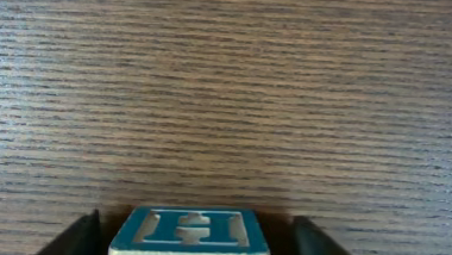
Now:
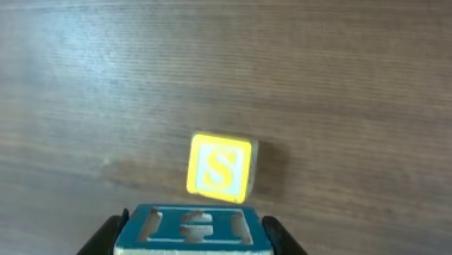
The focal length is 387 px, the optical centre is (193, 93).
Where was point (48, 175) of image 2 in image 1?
out of view
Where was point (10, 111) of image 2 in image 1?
out of view
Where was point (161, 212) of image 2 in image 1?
on the gripper
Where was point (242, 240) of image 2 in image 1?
on the gripper
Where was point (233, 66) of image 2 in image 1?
out of view
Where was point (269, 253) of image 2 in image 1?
on the gripper
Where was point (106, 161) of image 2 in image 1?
out of view
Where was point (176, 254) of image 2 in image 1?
moved
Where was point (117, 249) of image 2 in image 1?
on the gripper
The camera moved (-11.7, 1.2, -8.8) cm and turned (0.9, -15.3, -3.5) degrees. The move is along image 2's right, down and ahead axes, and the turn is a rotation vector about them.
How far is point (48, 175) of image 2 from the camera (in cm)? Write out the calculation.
Same point in image 1: out of view, so can't triangulate
Depth ≈ 25.1 cm
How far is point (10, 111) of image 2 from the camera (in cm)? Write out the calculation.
Same point in image 1: out of view, so can't triangulate
Depth ≈ 26.3 cm
